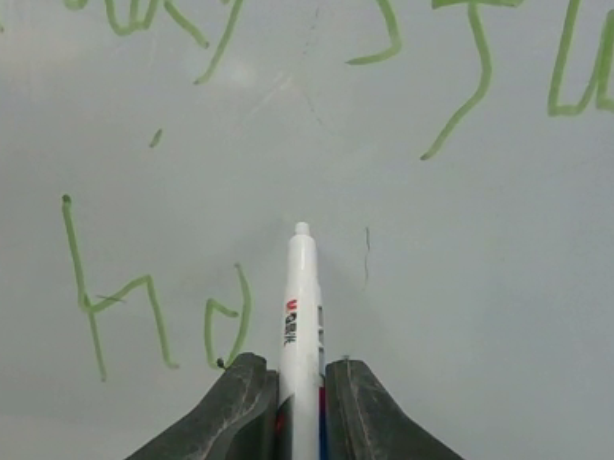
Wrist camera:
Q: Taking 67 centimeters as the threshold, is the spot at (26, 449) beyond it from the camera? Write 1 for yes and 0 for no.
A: 0
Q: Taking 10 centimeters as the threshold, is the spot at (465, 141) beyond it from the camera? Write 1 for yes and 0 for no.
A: 1
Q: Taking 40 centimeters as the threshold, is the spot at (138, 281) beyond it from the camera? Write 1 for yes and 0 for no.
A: 0
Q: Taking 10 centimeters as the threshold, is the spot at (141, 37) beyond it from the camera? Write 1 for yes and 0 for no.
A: 1
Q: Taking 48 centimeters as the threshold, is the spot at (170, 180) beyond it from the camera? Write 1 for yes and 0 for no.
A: 0
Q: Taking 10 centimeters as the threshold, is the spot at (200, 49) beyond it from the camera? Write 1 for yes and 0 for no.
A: 1
